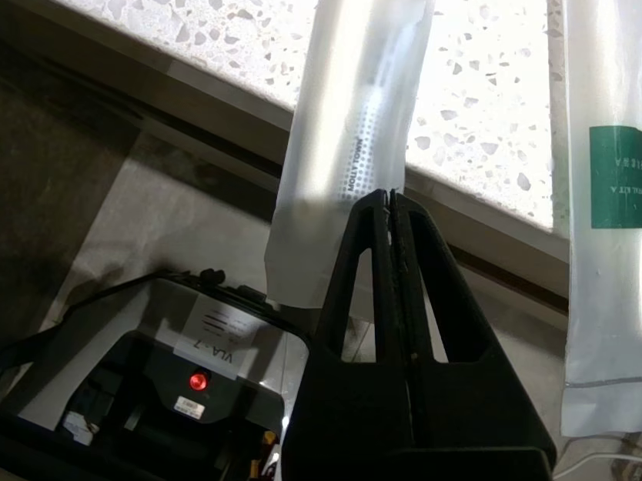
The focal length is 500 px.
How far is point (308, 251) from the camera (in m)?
0.141
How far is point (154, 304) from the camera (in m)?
0.741
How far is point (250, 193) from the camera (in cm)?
100.8
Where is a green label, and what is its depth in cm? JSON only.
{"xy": [624, 158], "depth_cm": 13.9}
